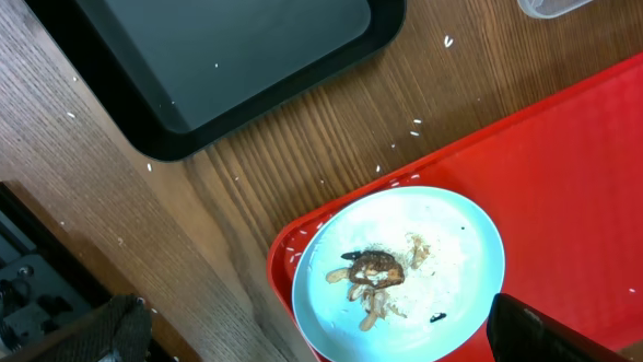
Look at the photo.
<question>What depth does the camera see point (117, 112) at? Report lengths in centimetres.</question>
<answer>~21.7 cm.</answer>
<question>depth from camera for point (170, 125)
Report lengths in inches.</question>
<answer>~9.9 in.</answer>
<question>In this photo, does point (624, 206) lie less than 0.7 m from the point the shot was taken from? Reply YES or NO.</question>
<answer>YES.</answer>
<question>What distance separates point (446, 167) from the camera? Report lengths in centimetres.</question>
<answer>~29.2 cm.</answer>
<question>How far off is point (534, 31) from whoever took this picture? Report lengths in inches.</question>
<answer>~10.5 in.</answer>
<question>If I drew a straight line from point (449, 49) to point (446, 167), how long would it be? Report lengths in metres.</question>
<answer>~0.091 m.</answer>
